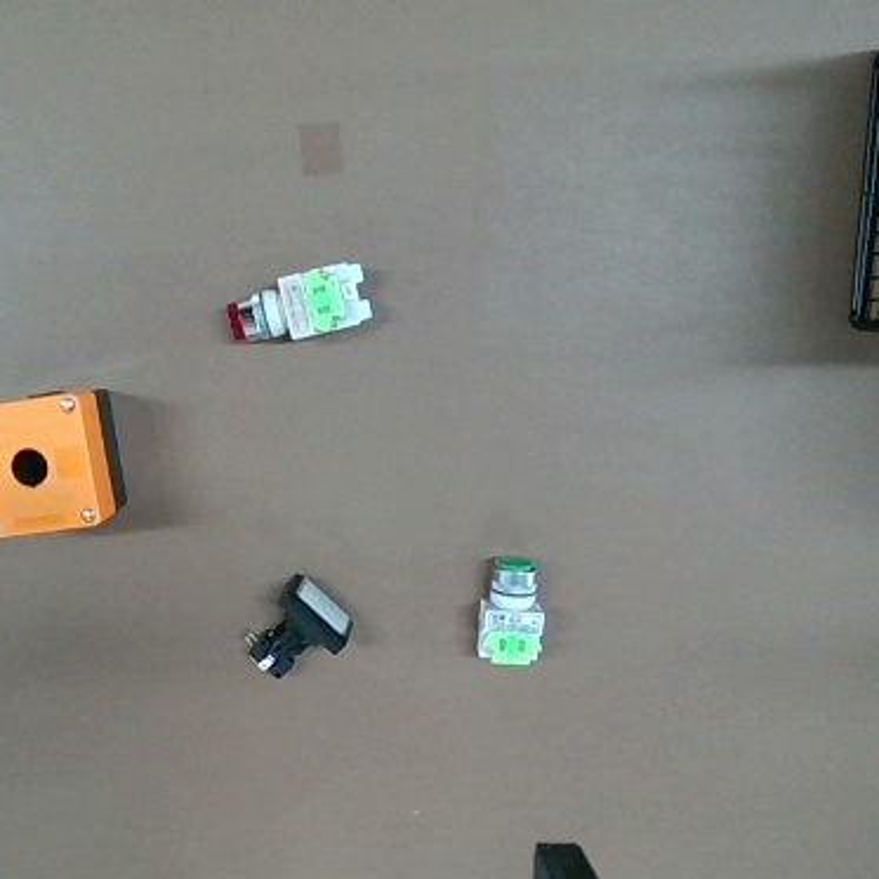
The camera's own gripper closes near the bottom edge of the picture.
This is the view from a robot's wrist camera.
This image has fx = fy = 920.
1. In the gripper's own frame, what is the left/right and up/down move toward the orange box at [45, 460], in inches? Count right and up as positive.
(-6.0, 2.5)
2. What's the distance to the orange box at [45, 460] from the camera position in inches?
20.6
